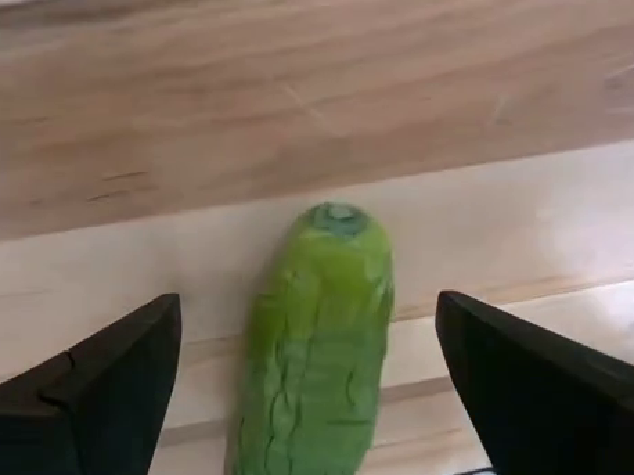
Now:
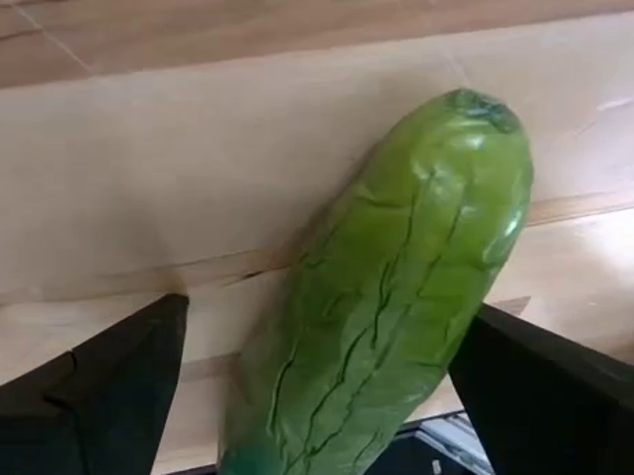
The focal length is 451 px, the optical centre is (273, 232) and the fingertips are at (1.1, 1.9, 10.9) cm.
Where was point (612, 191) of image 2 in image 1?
[572, 275]
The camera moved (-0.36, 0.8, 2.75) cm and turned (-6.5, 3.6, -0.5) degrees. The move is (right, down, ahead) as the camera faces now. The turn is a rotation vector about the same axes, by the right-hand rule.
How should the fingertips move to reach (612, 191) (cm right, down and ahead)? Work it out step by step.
Same point in image 1: (572, 275)
Lens distortion: small
With the camera's turn undone = (572, 275) rotated by (6.5, -3.6, 0.5) degrees = (531, 225)
Disparity in x = 531 − 612 = -81 px
Pixels from centre = 531 − 273 = 258 px
Depth = (focal length × move right − pixels from centre × move ahead) / disparity = (451 × (-0.36) − 258 × 2.75) / (-81) = (-162.36 − 709.5) / (-81) = -871.86 / (-81) = 10.8 cm
Right of the camera = (x − centre x) × depth / focal length = (612 − 273) × 10.8 / 451 = 8.1 cm
Down from the camera = (y − centre y) × depth / focal length = (191 − 232) × 10.8 / 451 = -1.0 cm
From the fingertips = (right, down, depth) − fingertips = (8.1, -1.0, 10.8) − (1.1, 1.9, 10.9) = (7.0, -2.9, -0.1) cm
Between the fingers? no
